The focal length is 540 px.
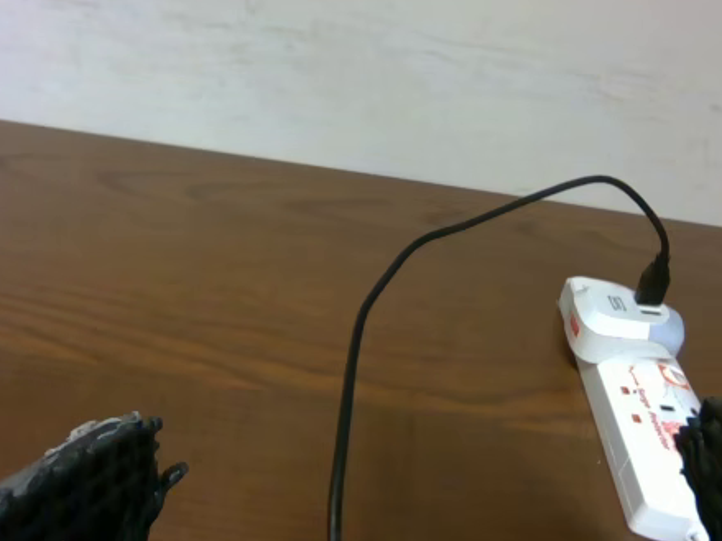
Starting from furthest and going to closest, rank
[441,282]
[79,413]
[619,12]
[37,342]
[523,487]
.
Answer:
[619,12] > [441,282] > [37,342] > [79,413] > [523,487]

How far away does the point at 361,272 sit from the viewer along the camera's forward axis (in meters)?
0.434

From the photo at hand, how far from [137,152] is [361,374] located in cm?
40.9

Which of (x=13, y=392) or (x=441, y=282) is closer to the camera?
(x=13, y=392)

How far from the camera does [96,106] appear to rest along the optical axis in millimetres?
612

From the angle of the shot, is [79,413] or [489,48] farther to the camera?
[489,48]

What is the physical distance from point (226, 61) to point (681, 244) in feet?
1.666

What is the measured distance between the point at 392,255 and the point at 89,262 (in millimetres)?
235

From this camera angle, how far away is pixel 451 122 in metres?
0.564

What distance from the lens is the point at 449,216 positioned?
0.529 metres

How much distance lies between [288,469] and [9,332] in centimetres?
20.6

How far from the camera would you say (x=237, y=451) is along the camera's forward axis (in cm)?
28.6

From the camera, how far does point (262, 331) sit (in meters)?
0.366

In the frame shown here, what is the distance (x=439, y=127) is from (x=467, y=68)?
0.067 m

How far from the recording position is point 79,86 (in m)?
0.604

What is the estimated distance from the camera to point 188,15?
1.792 feet

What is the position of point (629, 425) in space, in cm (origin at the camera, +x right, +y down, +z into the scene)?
(15.0, 8.7, 28.6)

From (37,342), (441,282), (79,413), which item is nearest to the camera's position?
(79,413)

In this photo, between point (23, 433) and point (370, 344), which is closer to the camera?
point (23, 433)

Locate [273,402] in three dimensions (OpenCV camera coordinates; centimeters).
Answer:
(-4.9, 7.6, 31.5)

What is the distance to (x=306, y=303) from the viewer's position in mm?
396

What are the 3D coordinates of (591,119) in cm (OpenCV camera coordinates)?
(24.3, -16.0, 53.9)

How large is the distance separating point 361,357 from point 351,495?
0.101m
